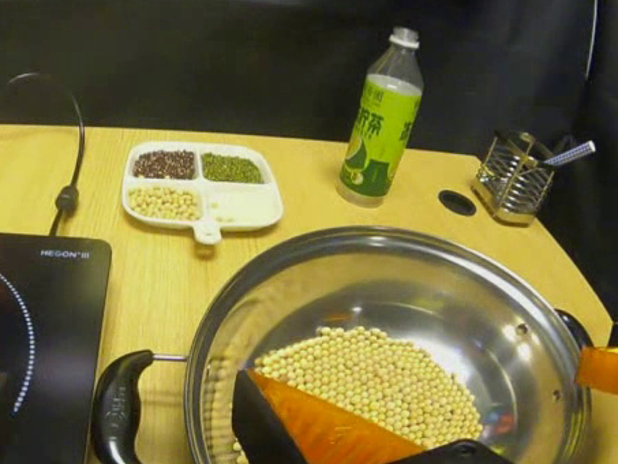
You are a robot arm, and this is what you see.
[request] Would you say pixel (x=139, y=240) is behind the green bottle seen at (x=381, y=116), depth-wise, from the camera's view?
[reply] No
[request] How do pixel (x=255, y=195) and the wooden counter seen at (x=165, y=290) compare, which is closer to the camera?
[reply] The wooden counter seen at (x=165, y=290)
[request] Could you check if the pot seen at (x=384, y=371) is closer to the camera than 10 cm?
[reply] No
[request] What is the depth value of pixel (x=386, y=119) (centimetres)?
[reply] About 41.7 cm
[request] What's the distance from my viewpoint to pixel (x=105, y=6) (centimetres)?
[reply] About 45.0 cm
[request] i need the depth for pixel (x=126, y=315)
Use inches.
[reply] About 11.1 in
